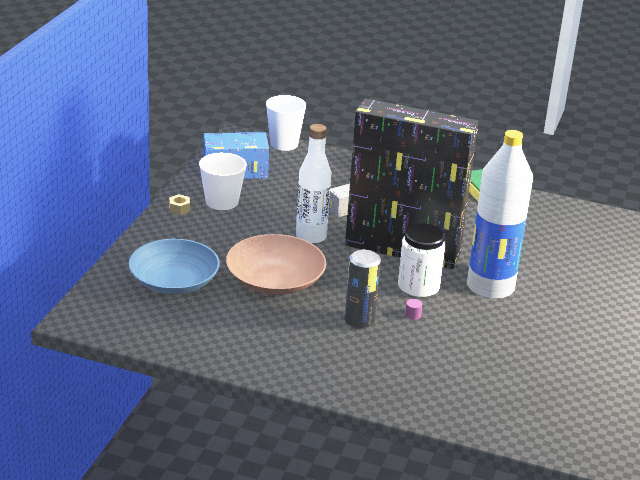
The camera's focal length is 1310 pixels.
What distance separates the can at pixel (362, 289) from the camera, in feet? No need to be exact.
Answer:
7
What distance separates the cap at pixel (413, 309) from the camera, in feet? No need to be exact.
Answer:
8
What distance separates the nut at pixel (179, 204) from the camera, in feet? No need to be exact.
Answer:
8
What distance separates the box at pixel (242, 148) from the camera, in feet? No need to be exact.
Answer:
9
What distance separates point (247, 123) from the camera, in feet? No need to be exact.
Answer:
15
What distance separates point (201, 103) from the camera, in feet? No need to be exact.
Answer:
16
